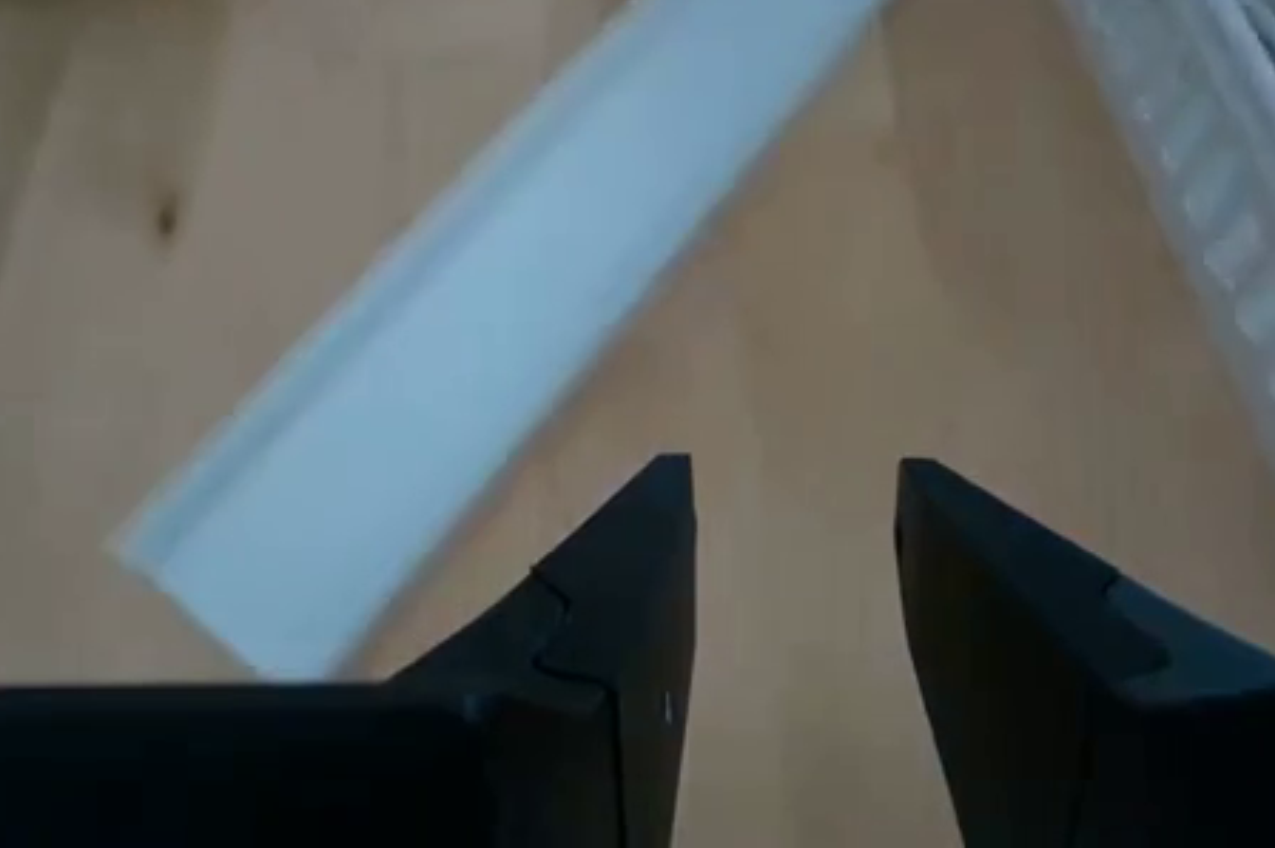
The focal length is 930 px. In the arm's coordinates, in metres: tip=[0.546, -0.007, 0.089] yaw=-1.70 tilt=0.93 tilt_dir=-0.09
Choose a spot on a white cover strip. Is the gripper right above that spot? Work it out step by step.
White cover strip: pixel (305, 516)
Where the gripper would land: (767, 653)
Gap right in the picture ≈ -0.091 m
Gap up in the picture ≈ 0.025 m
Picture right, in the arm's axes = (cos(yaw), sin(yaw)) = (cos(-1.70), sin(-1.70)) = (-0.129, -0.992)
Picture up, in the arm's axes = (-sin(yaw), cos(yaw)) = (0.992, -0.129)
Move = gap right × picture right + gap up × picture up = -0.091 × (-0.129, -0.992) + 0.025 × (0.992, -0.129) = (0.037, 0.087) m
Goal = tip + move = (0.546, -0.007) + (0.037, 0.087) = (0.583, 0.080) m
Length of the move = √(0.037² + 0.087²) = 0.095 m
Lined up (within 0.02 m)? 0.095 ≥ 0.02, so no
